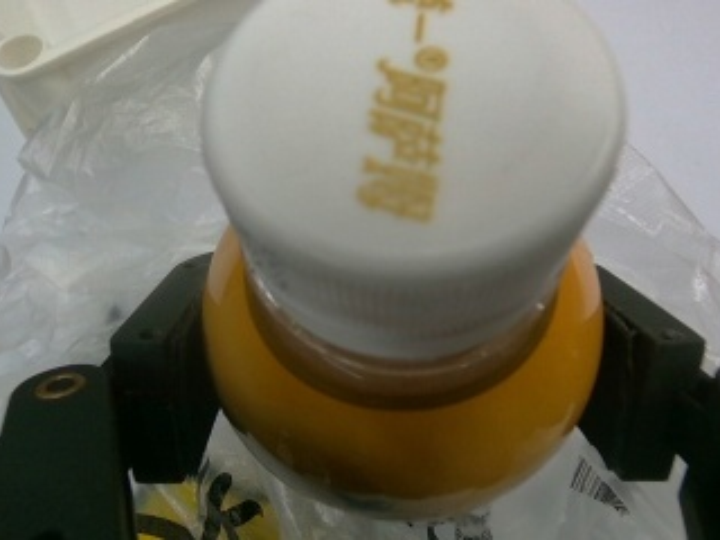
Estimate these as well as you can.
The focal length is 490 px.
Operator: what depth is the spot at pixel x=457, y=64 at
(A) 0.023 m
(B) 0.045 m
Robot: (B) 0.045 m
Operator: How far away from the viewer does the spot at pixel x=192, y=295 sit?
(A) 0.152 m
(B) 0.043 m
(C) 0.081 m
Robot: (C) 0.081 m
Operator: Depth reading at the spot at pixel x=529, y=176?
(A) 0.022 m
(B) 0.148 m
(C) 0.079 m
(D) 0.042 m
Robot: (D) 0.042 m
